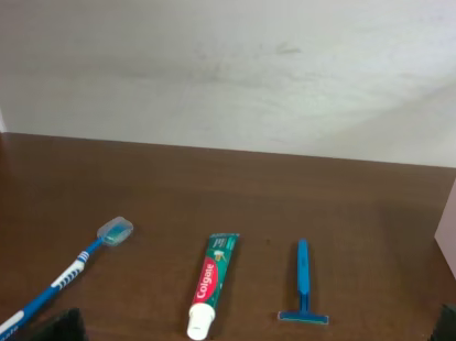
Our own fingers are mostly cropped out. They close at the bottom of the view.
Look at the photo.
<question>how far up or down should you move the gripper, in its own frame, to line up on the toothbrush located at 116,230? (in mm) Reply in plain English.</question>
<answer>The gripper's vertical error to the toothbrush located at 116,230, expressed in its own frame, is 131mm down.</answer>
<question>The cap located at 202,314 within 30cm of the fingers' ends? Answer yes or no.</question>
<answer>Yes.</answer>
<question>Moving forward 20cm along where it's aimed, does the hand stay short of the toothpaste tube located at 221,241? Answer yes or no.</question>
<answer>Yes.</answer>
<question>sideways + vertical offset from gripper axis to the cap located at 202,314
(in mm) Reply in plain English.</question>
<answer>The alignment correction needed for the cap located at 202,314 in the tool frame is 49mm left and 137mm down.</answer>
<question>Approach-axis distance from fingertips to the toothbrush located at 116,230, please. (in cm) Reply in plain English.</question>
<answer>Moving straight along its axis, the tool tip reaches the level of the toothbrush located at 116,230 after 26.5cm.</answer>
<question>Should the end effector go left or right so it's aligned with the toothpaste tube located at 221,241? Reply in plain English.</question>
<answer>To center on the toothpaste tube located at 221,241, the arm must translate left.</answer>
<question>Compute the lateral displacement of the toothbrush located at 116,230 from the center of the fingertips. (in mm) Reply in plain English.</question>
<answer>The lateral shift required before the jaws line up with the toothbrush located at 116,230 is 161mm left.</answer>
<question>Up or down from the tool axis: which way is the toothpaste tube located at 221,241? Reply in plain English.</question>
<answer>In the end effector's frame, pointing straight at the toothpaste tube located at 221,241 requires the gripper to move down.</answer>
